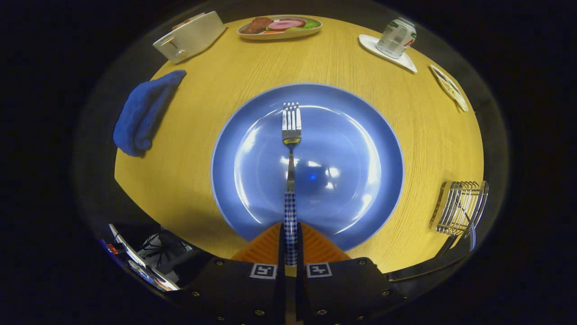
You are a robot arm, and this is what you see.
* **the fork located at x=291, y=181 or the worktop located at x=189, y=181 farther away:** The worktop
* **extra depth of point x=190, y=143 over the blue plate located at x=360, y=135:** 2.7 centimetres
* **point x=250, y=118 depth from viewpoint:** 15.0 centimetres
